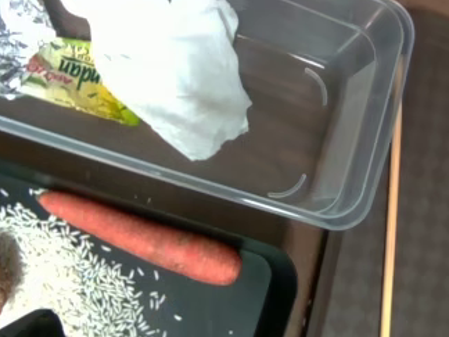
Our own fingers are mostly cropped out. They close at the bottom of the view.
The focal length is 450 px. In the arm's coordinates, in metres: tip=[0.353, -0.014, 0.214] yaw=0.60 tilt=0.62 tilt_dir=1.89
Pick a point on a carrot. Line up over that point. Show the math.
Carrot: pixel (182, 251)
Spot straight below the gripper: (215, 263)
Error right in the image ~ -0.021 m
Error up in the image ~ 0.008 m
Image right, in the arm's axes = (cos(yaw), sin(yaw)) = (cos(0.60), sin(0.60)) = (0.825, 0.565)
Image up, in the arm's axes = (-sin(yaw), cos(yaw)) = (-0.565, 0.825)
Move = error right * image right + error up * image up = -0.021 * (0.825, 0.565) + 0.008 * (-0.565, 0.825) = (-0.022, -0.005) m
Goal = tip + move = (0.353, -0.014) + (-0.022, -0.005) = (0.331, -0.019) m
Distance to move = sqrt((-0.022)**2 + (-0.005)**2) = 0.023 m
Lined up to begin with (within 0.02 m)? 0.023 >= 0.02, so no
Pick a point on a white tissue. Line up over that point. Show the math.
White tissue: pixel (166, 61)
Spot straight below the gripper: (215, 263)
Error right in the image ~ -0.036 m
Error up in the image ~ 0.129 m
Image right, in the arm's axes = (cos(yaw), sin(yaw)) = (cos(0.60), sin(0.60)) = (0.825, 0.565)
Image up, in the arm's axes = (-sin(yaw), cos(yaw)) = (-0.565, 0.825)
Move = error right * image right + error up * image up = -0.036 * (0.825, 0.565) + 0.129 * (-0.565, 0.825) = (-0.103, 0.086) m
Goal = tip + move = (0.353, -0.014) + (-0.103, 0.086) = (0.250, 0.072) m
Distance to move = sqrt((-0.103)**2 + 0.086**2) = 0.134 m
Lined up to begin with (within 0.02 m)? 0.134 >= 0.02, so no
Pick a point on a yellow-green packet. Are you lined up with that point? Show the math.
Yellow-green packet: pixel (61, 81)
Spot straight below the gripper: (215, 263)
Error right in the image ~ -0.102 m
Error up in the image ~ 0.115 m
Image right, in the arm's axes = (cos(yaw), sin(yaw)) = (cos(0.60), sin(0.60)) = (0.825, 0.565)
Image up, in the arm's axes = (-sin(yaw), cos(yaw)) = (-0.565, 0.825)
Move = error right * image right + error up * image up = -0.102 * (0.825, 0.565) + 0.115 * (-0.565, 0.825) = (-0.149, 0.037) m
Goal = tip + move = (0.353, -0.014) + (-0.149, 0.037) = (0.204, 0.023) m
Distance to move = sqrt((-0.149)**2 + 0.037**2) = 0.154 m
Lined up (within 0.02 m)? 0.154 >= 0.02, so no
